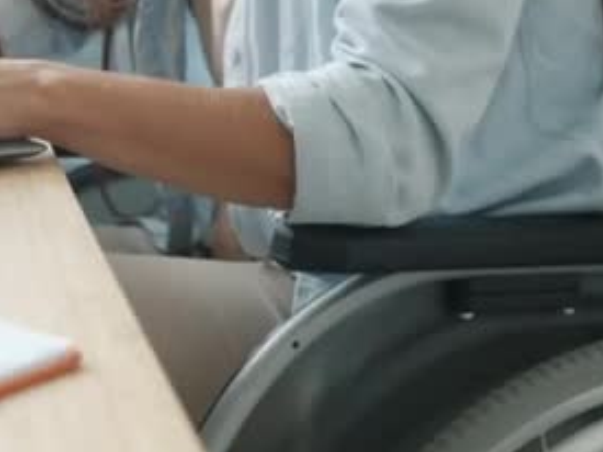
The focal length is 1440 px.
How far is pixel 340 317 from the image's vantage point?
801mm

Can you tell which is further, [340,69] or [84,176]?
[84,176]

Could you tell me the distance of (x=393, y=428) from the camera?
89cm

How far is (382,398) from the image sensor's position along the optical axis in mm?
873

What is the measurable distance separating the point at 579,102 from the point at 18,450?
57 cm

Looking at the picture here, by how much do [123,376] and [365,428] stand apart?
1.47ft

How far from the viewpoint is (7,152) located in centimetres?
77

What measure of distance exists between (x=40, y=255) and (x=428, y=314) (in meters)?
0.32

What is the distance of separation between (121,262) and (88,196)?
0.27 meters

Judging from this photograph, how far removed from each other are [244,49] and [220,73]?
0.15 metres

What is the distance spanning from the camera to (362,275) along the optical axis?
2.63ft

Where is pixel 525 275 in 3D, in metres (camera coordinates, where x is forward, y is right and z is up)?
(0.84, 0.13, -0.03)

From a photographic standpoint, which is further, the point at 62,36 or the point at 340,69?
the point at 62,36

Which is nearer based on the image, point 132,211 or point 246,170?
point 246,170

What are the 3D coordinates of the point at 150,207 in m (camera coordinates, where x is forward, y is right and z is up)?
(1.31, -0.14, 0.02)

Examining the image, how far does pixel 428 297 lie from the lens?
2.78 ft

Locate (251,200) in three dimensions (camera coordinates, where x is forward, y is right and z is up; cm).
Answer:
(79, -3, 1)

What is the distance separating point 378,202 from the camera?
771 millimetres

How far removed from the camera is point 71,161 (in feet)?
3.93

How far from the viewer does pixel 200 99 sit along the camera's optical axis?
776 mm

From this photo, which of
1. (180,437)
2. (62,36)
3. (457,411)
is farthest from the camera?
(62,36)

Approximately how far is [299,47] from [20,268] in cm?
45

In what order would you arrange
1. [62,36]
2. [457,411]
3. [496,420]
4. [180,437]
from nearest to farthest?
[180,437] → [496,420] → [457,411] → [62,36]
